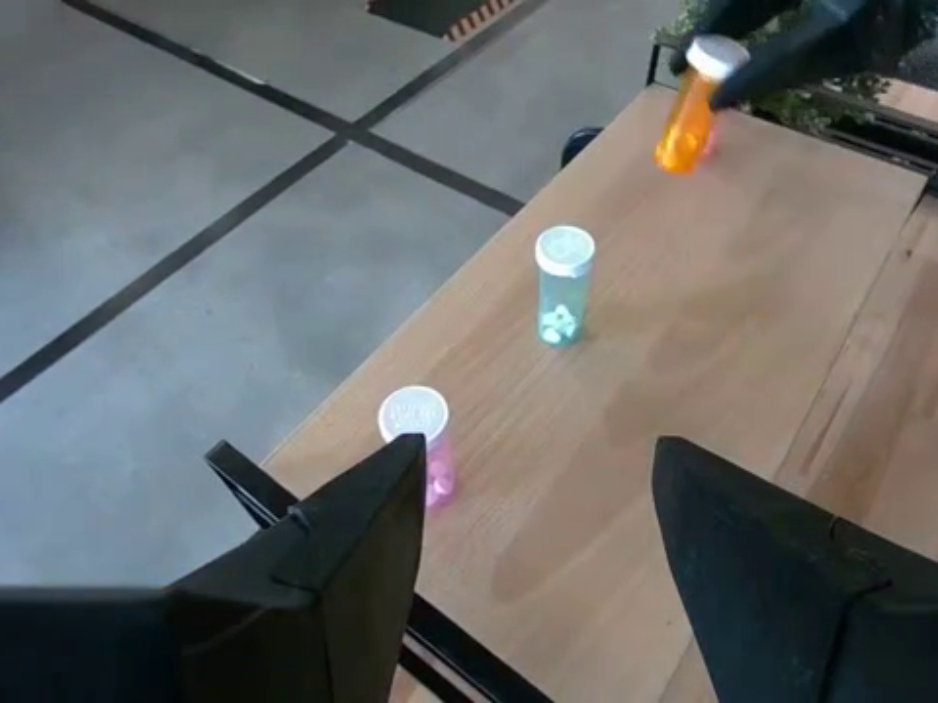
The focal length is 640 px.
With a dark bar growing down from the image's top, would the white cap at (x=565, y=243) stay uncovered longer than the small orange white-capped medicine bottle at (x=718, y=55)? Answer: Yes.
If this image were projected onto a thin translucent screen, which side of the white cap at (x=565, y=243) would the pink bottle at (x=415, y=407) seem to be on, right or left, to someone standing behind the screen? Answer: Right.
Suppose someone rolled the small orange white-capped medicine bottle at (x=718, y=55) directly at the white cap at (x=565, y=243). Would it head toward the left or right of the photo? Answer: Left.
Should a gripper that must stay clear of the pink bottle at (x=415, y=407) avoid moving right from the small orange white-capped medicine bottle at (x=718, y=55), as seen by the camera? Answer: No.
If a horizontal line swept up the image from its bottom edge, which would it touch first, the white cap at (x=565, y=243) or the pink bottle at (x=415, y=407)? Answer: The pink bottle.
